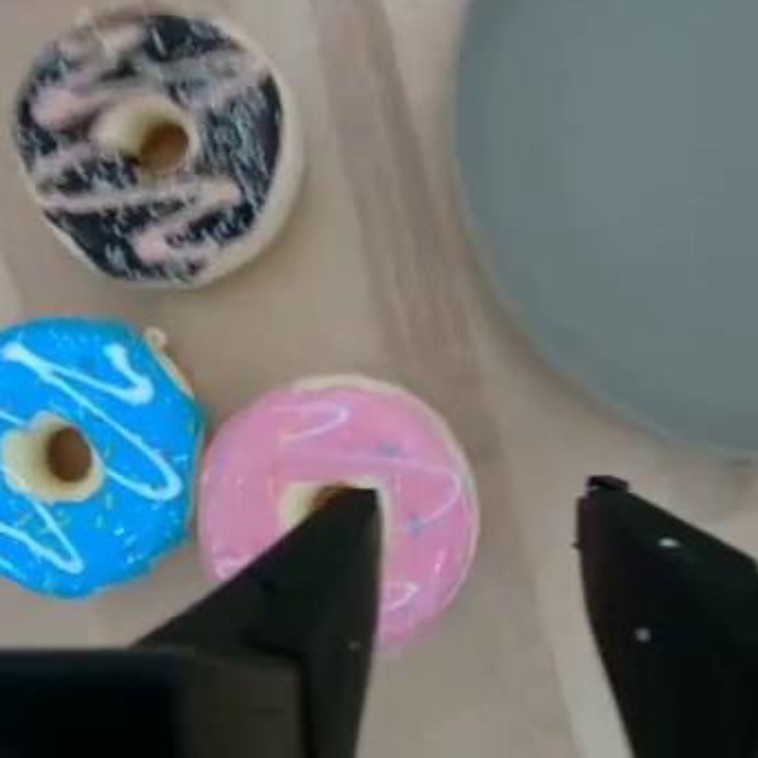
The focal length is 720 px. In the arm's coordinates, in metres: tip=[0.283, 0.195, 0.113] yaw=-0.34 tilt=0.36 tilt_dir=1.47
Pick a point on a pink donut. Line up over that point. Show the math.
Pink donut: at (412, 467)
Spot straight below the gripper: (477, 437)
Gap right in the image: about -0.016 m
Gap up in the image: about -0.005 m
Image right, in the arm's axes = (cos(yaw), sin(yaw)) = (cos(-0.34), sin(-0.34)) = (0.943, -0.333)
Image up, in the arm's axes = (-sin(yaw), cos(yaw)) = (0.333, 0.943)
Move = gap right * image right + gap up * image up = -0.016 * (0.943, -0.333) + (-0.005) * (0.333, 0.943) = (-0.017, 0.001) m
Target = tip + move = (0.283, 0.195) + (-0.017, 0.001) = (0.266, 0.196) m
Distance to move = sqrt((-0.017)^2 + 0.001^2) = 0.017 m
Lined up already (within 0.02 m)? 0.017 < 0.02, so yes
